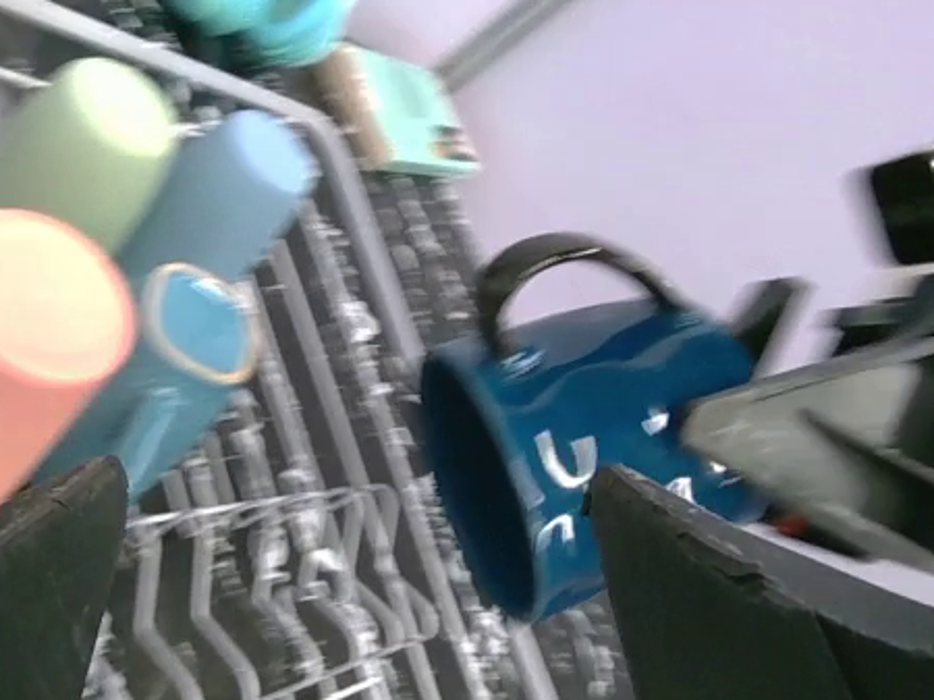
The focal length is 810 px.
<question>Counting objects from the left edge of the photo, would the navy mug seen at x=544, y=401 be counted before the light-blue cup seen at x=194, y=356?</question>
<answer>no</answer>
<question>If the navy mug seen at x=544, y=401 tows the light-blue cup seen at x=194, y=356 behind it, which way is the pair heading in the image, left or right?</question>
<answer>right</answer>
